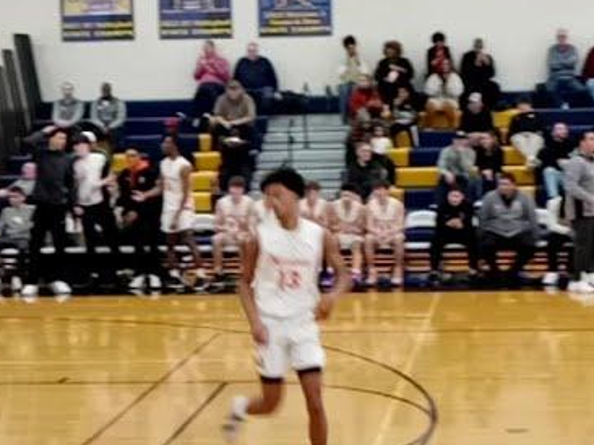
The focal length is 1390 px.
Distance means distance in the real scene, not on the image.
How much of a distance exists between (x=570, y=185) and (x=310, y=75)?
8.19 metres

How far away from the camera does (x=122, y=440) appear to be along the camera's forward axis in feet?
31.0

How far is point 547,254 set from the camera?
17905 mm

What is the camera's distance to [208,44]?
75.8 ft

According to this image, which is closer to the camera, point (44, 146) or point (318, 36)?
point (44, 146)

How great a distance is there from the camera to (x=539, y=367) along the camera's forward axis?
1166cm

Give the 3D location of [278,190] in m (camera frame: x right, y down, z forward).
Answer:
(-0.10, -0.18, 7.74)

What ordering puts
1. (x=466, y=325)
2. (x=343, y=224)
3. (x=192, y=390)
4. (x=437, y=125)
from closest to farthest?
(x=192, y=390) → (x=466, y=325) → (x=343, y=224) → (x=437, y=125)

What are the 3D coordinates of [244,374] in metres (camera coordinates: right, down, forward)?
(-0.45, 1.28, 11.73)

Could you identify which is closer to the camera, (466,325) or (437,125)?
(466,325)

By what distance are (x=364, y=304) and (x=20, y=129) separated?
9.64 m

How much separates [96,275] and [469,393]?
28.0 feet

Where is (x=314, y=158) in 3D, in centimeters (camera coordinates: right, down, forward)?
(27, -102, 2212)

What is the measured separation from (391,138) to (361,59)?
2.27 metres

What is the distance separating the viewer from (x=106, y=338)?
45.5 feet

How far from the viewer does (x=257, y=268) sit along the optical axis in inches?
310

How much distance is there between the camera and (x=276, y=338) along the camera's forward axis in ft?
25.8

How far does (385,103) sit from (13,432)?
13108 mm

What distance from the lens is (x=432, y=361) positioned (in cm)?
1213

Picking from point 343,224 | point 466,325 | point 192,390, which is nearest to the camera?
point 192,390

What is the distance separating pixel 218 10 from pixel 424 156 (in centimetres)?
476

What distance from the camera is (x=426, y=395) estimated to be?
10.7 metres
